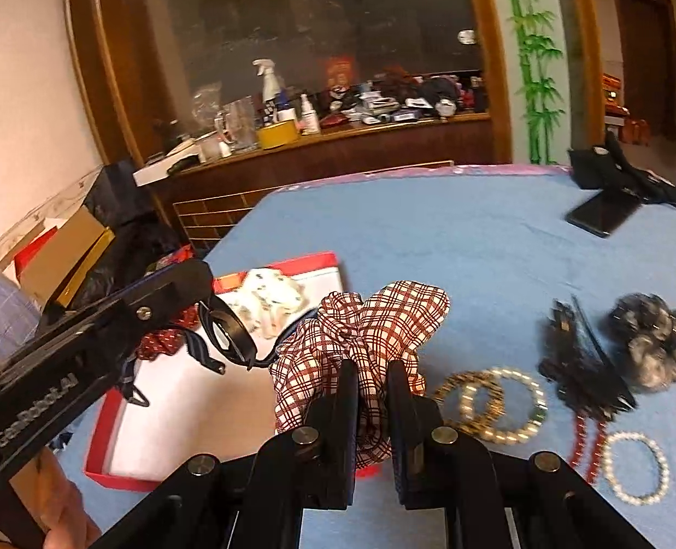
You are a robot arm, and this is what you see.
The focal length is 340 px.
Is there a red checked scrunchie in this image? Yes.
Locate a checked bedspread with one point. This image doesn't seem to have a checked bedspread in it.
what depth is the dark phone at
Use cm. Reply in plain English. Approximately 37.2 centimeters.
Estimate the distance from the camera to pixel 362,222. Use cm. Reply in plain English. The depth is 51.2 centimeters.
